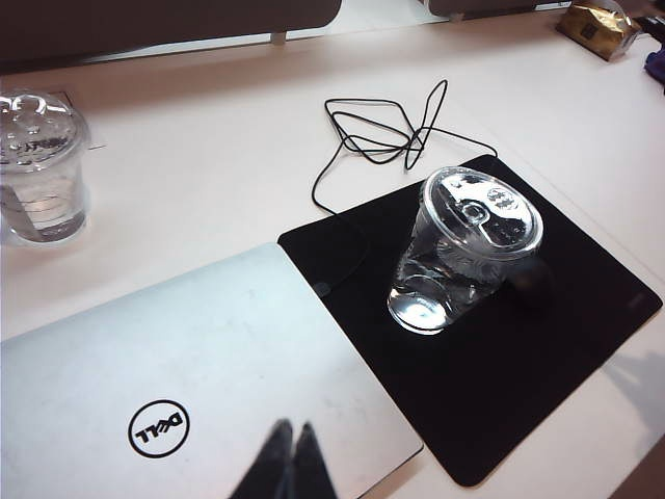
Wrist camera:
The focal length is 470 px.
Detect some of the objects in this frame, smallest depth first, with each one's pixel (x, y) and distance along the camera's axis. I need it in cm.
clear plastic cup: [471, 229], 34.0 cm
silver Dell laptop: [174, 388], 35.3 cm
clear plastic cup: [43, 139], 36.1 cm
black mouse pad: [473, 390], 42.4 cm
gold foil package: [601, 26], 96.5 cm

